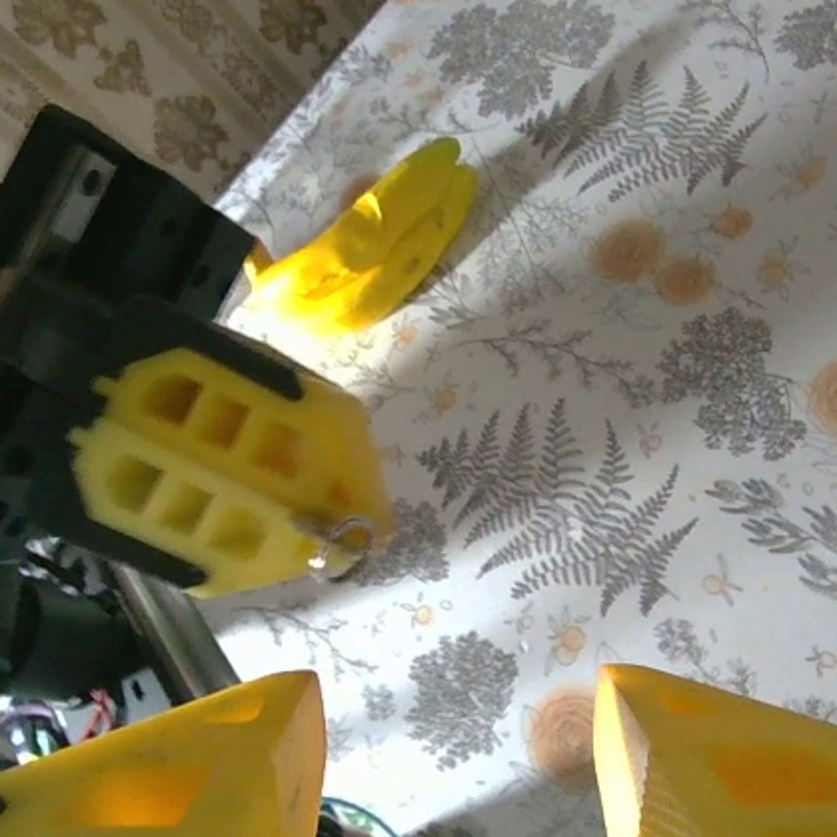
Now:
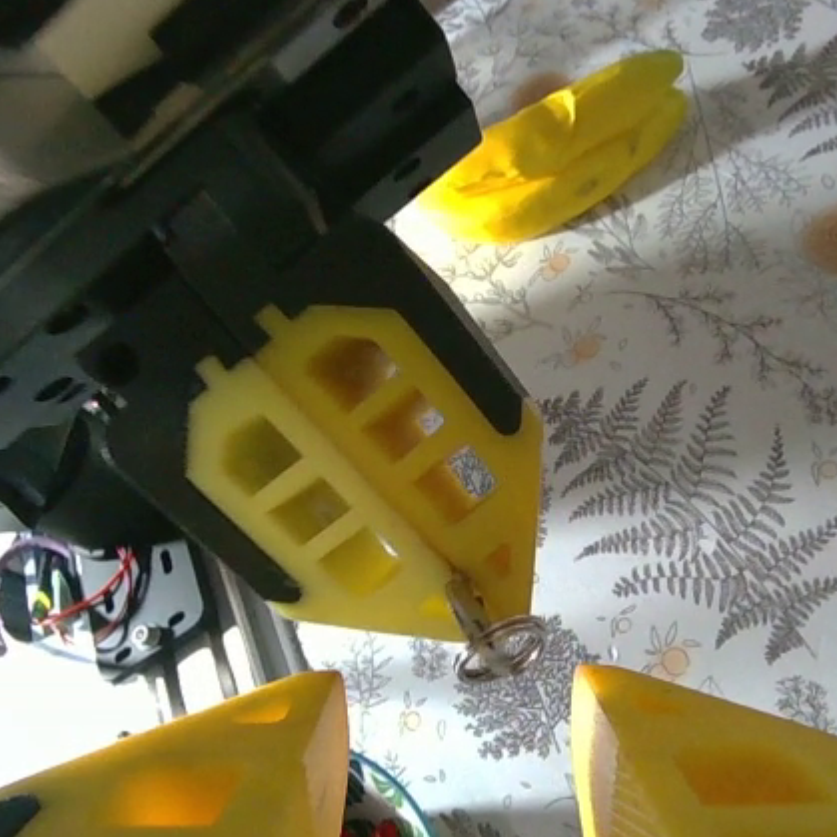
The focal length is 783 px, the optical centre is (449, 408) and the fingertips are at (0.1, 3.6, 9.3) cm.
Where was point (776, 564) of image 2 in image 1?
[631, 533]
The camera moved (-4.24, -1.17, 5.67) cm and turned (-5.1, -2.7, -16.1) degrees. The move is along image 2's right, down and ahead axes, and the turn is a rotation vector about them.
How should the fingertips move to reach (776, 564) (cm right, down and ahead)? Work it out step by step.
Same point in image 1: (631, 533)
Lens distortion: small
Without the rotation = (631, 533) rotated by (5.1, 2.7, 16.1) degrees = (635, 515)
Shift in x = 635 − 776 = -141 px
Pixels from centre = 635 − 449 = 186 px
Depth = (focal length × move right − pixels from centre × move ahead) ÷ shift = (783 × (-4.24) − 186 × 5.67) ÷ (-141) = (-3319.92 − 1054.62) ÷ (-141) = -4374.54 ÷ (-141) = 31.0 cm
Right of the camera = (x − centre x) × depth ÷ focal length = (776 − 449) × 31.0 ÷ 783 = 12.9 cm
Down from the camera = (y − centre y) × depth ÷ focal length = (564 − 408) × 31.0 ÷ 783 = 6.2 cm
Offset = (right, down, depth) − fingertips = (12.9, 6.2, 31.0) − (0.1, 3.6, 9.3) = (12.8, 2.6, 21.7) cm
Would the fingertips close on that exact spot? no
